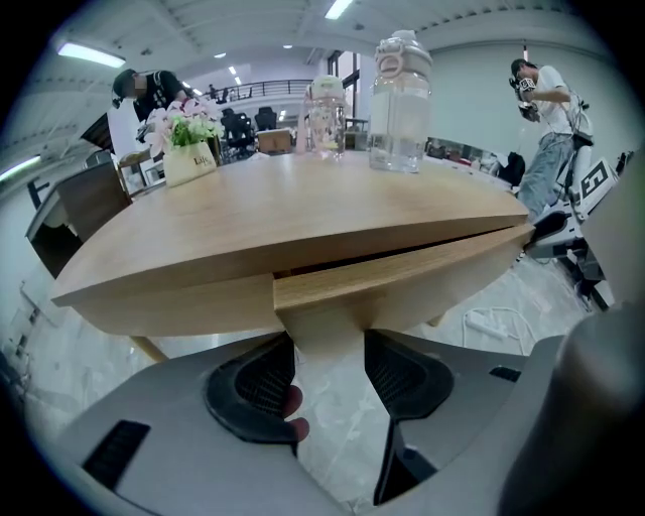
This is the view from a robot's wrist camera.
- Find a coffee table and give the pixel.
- column 303, row 207
